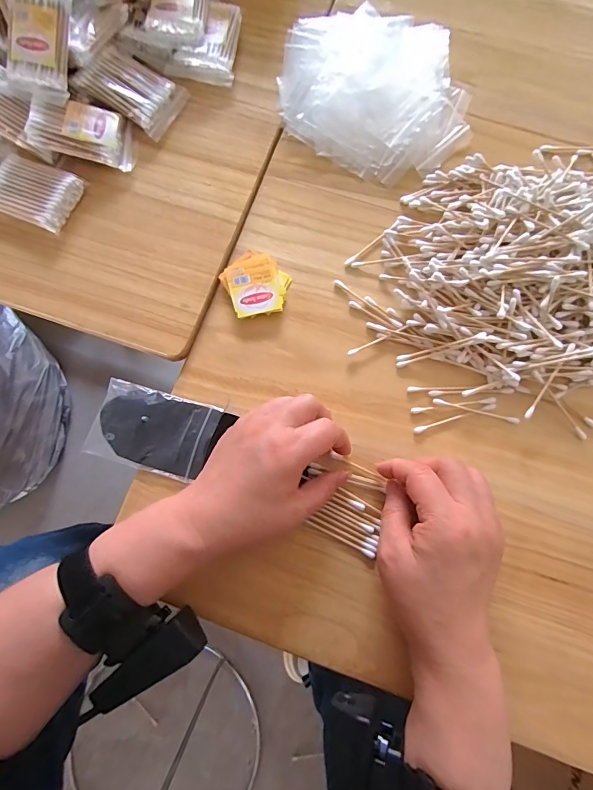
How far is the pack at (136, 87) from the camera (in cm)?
38.3
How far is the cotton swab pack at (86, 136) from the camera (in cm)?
36.9
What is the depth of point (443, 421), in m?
0.329
